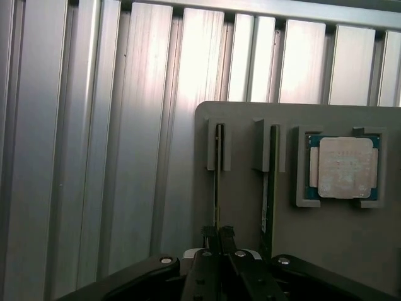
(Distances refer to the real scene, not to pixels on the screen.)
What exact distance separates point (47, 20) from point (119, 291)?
0.202m

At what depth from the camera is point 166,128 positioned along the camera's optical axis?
7.60 inches

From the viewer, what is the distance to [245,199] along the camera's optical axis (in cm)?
18.5

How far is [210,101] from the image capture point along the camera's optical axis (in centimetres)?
18.7

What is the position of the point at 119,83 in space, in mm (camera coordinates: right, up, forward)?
(-63, 51, 192)

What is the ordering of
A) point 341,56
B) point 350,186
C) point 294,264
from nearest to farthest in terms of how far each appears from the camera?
point 294,264 → point 350,186 → point 341,56

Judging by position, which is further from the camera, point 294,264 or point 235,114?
point 235,114

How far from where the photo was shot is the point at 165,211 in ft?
0.624

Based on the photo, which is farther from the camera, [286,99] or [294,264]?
[286,99]

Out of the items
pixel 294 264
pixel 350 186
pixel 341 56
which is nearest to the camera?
pixel 294 264

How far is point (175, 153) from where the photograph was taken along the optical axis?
190mm

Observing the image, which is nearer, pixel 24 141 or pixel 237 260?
pixel 237 260

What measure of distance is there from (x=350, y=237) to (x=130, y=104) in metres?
0.196

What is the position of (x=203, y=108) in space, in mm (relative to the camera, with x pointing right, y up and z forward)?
(2, 32, 187)

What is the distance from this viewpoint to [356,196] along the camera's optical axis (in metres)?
0.175

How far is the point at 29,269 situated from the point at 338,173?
243 mm

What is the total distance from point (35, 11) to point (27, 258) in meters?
0.190

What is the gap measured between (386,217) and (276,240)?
0.285 ft

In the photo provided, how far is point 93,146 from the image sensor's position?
0.624ft

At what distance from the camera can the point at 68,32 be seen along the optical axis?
18.9cm

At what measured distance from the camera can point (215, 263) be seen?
0.325 ft

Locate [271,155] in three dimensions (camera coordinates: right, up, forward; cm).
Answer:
(4.7, -0.3, 16.4)

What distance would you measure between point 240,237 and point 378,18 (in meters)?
0.201
